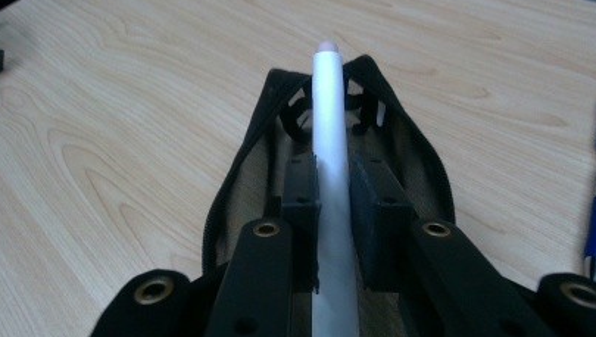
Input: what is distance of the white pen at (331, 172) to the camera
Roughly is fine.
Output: Its depth is about 0.11 meters.
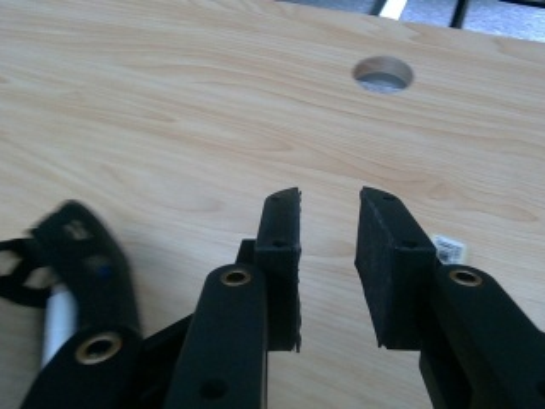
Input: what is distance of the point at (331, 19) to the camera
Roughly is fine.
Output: Its depth is about 0.36 meters.
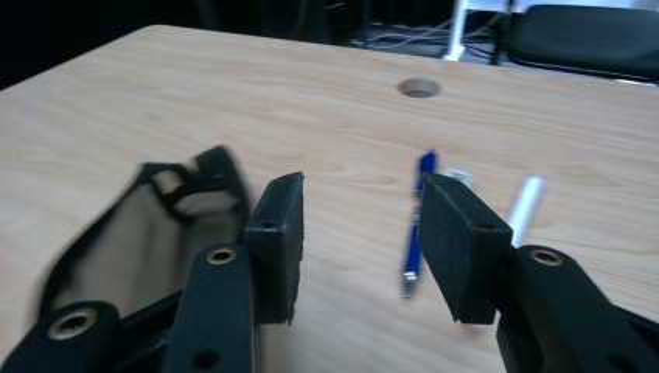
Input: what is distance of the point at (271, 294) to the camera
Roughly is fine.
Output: Its depth is about 0.08 meters.
